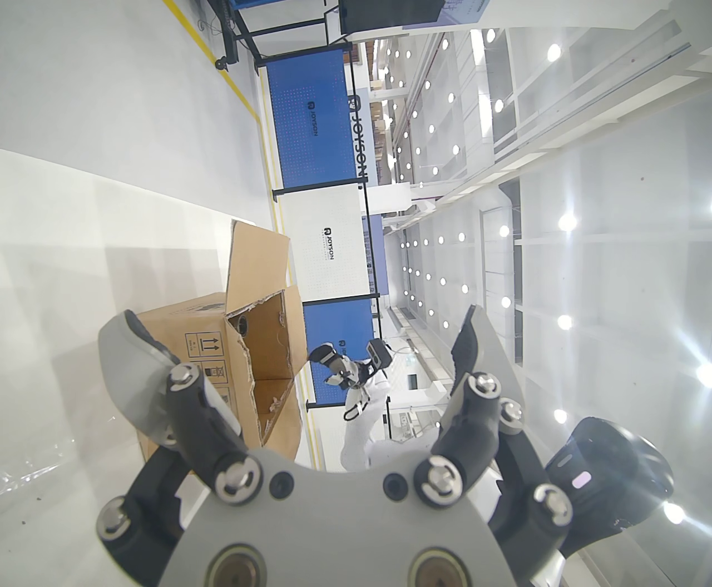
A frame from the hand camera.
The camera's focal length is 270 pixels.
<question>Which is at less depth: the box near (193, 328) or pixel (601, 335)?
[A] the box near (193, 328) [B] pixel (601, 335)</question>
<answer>A</answer>
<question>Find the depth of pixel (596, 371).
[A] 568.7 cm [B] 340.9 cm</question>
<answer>B</answer>
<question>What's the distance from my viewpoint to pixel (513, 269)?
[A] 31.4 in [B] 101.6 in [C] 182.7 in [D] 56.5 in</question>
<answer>C</answer>
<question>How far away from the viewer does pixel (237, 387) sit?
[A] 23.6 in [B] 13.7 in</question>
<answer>B</answer>
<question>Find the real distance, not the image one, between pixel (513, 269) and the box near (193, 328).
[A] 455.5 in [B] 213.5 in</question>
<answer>B</answer>
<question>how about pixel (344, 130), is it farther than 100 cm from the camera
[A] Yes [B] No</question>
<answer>A</answer>
